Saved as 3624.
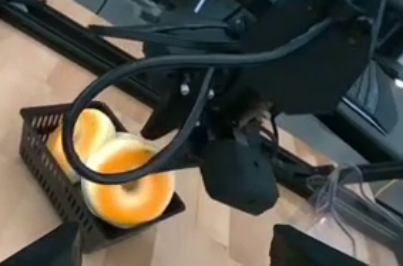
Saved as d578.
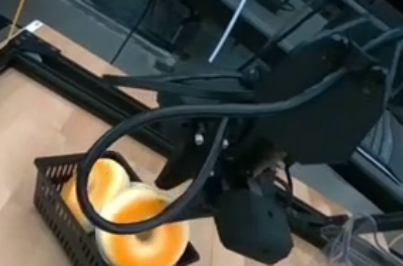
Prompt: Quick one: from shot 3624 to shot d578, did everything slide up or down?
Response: down

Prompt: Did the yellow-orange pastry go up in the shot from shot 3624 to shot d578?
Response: no

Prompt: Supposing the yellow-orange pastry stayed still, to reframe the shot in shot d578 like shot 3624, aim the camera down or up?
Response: down

